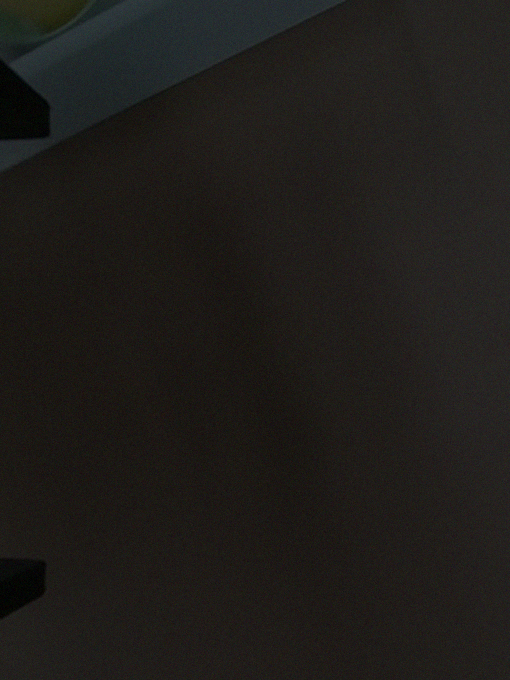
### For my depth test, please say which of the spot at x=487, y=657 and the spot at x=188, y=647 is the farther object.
The spot at x=188, y=647.

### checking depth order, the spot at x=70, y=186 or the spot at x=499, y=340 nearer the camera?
The spot at x=499, y=340.

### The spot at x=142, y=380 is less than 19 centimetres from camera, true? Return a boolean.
False

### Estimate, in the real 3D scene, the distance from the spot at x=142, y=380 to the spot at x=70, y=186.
About 13.2 centimetres.

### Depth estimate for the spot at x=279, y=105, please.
About 41.6 centimetres.

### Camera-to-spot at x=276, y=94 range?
About 41.9 centimetres.

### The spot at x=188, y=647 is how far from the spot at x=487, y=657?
About 18.1 centimetres.

